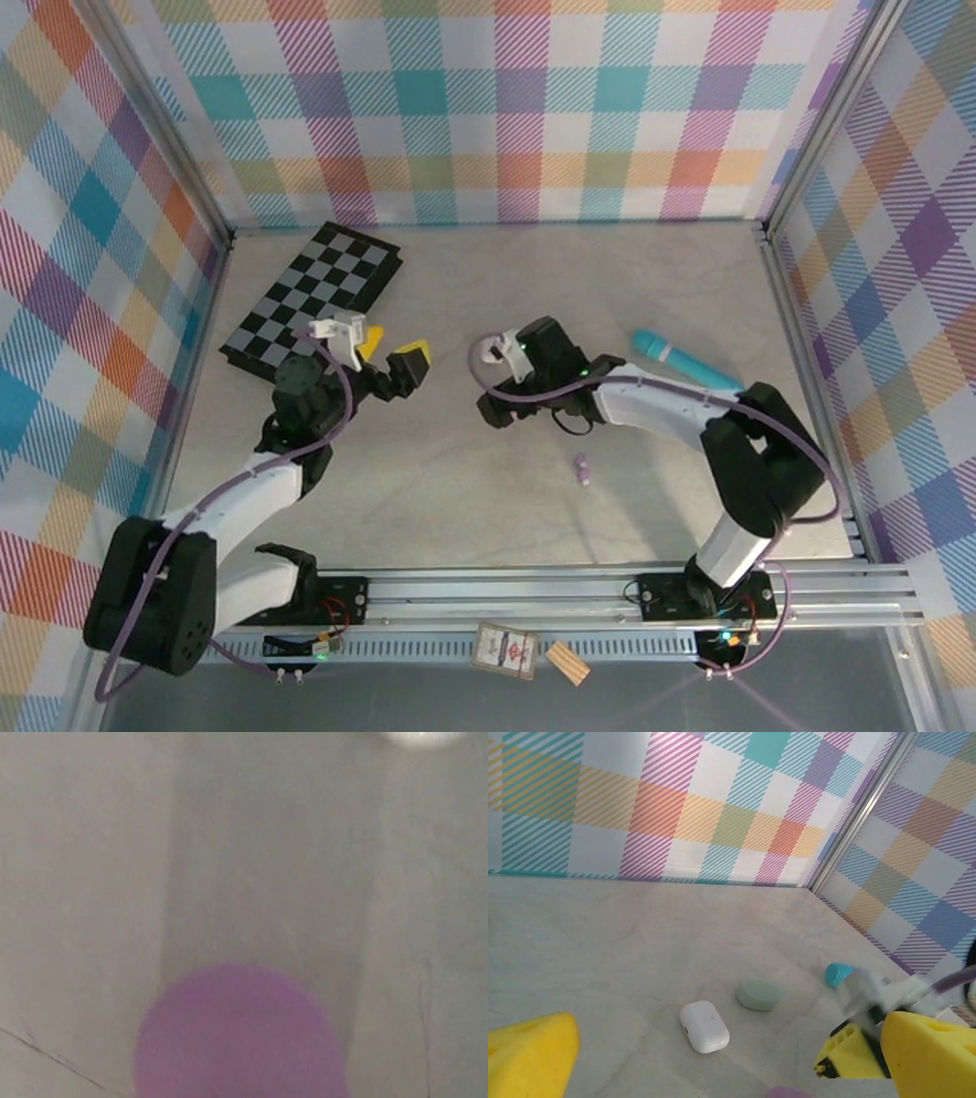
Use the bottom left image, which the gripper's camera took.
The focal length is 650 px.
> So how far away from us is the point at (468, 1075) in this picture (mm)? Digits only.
151
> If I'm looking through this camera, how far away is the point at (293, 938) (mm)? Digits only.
155
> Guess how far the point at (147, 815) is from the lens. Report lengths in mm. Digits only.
160
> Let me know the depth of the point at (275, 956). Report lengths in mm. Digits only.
154
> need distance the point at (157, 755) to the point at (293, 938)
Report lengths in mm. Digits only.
56
